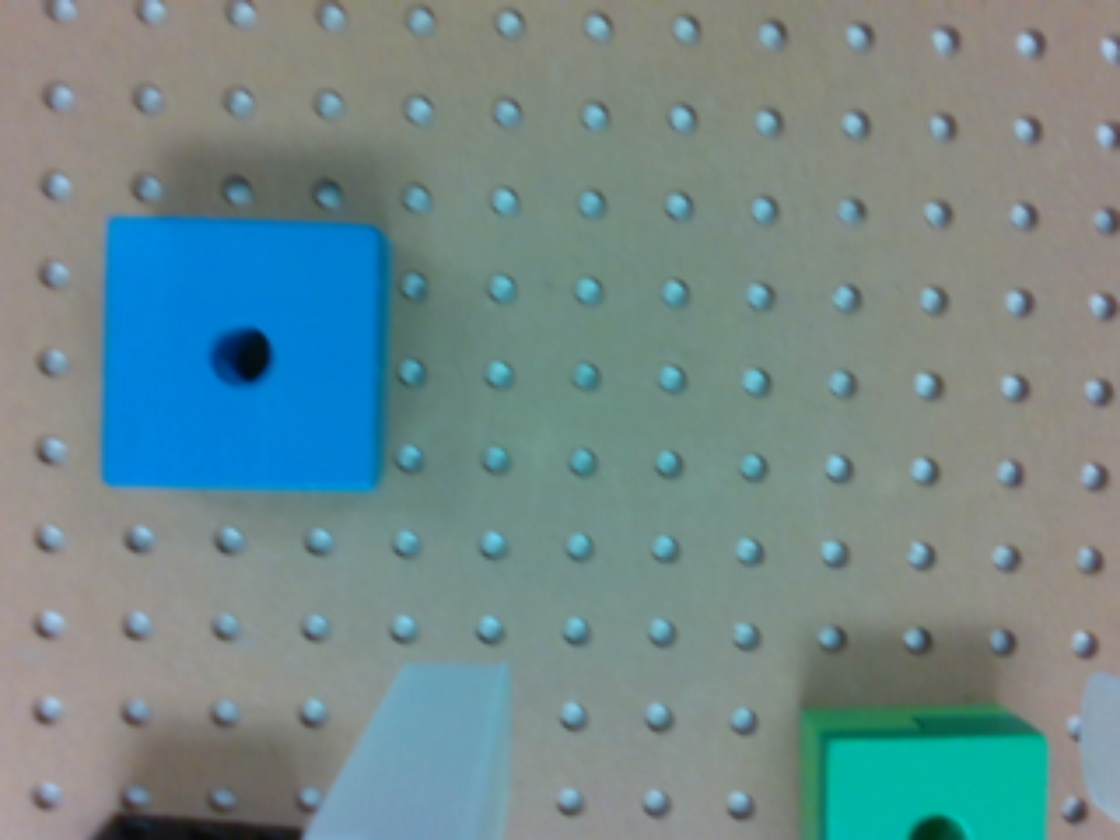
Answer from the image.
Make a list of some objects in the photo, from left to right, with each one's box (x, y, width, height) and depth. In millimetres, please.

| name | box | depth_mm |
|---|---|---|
| blue block | [102, 217, 286, 273] | 299 |
| green block | [802, 707, 244, 133] | 292 |

